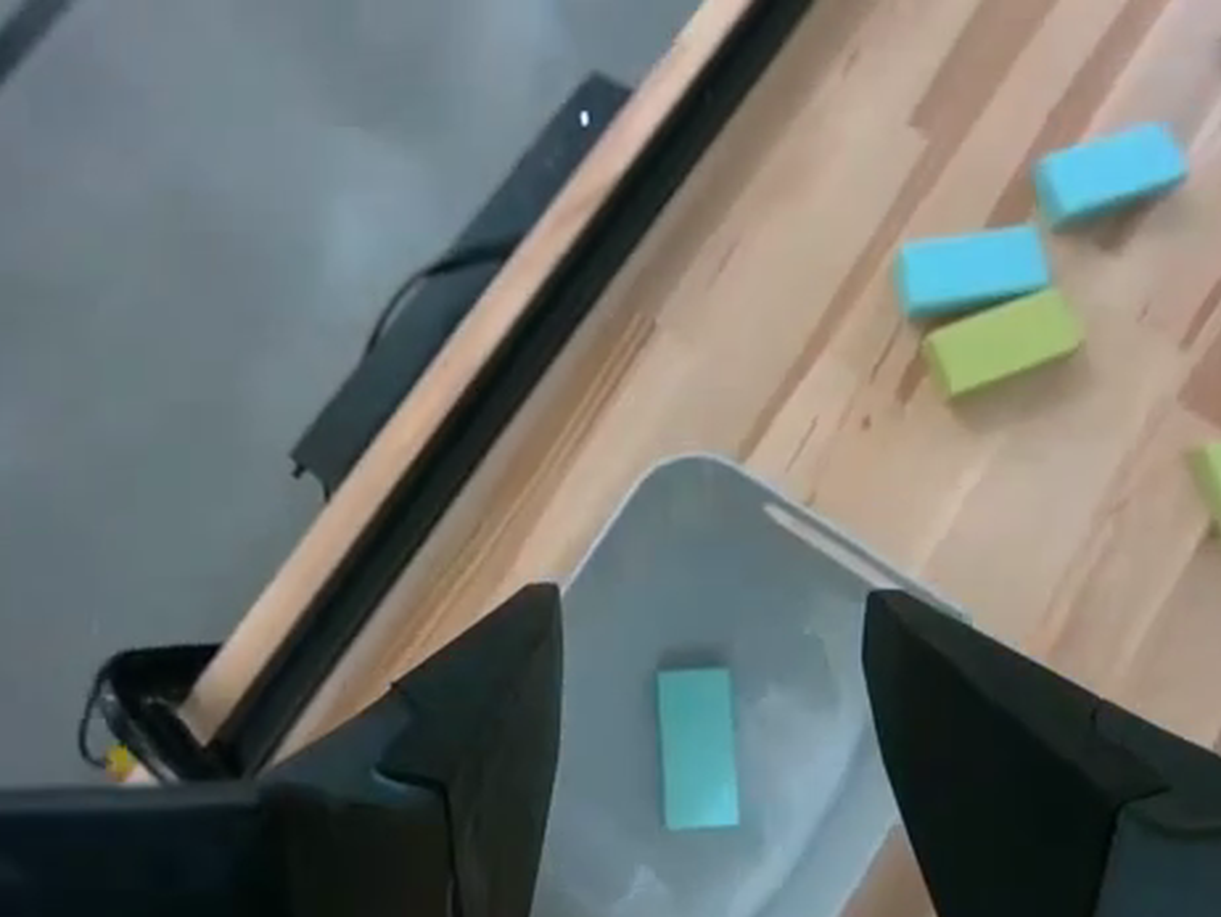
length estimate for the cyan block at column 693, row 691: 6 cm.
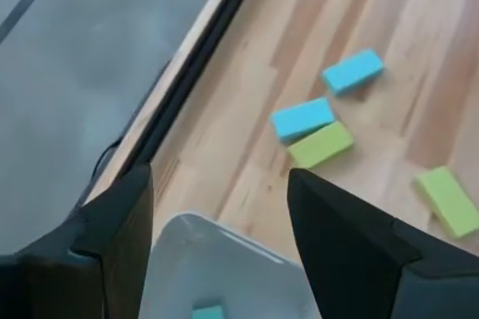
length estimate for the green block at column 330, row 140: 6 cm.
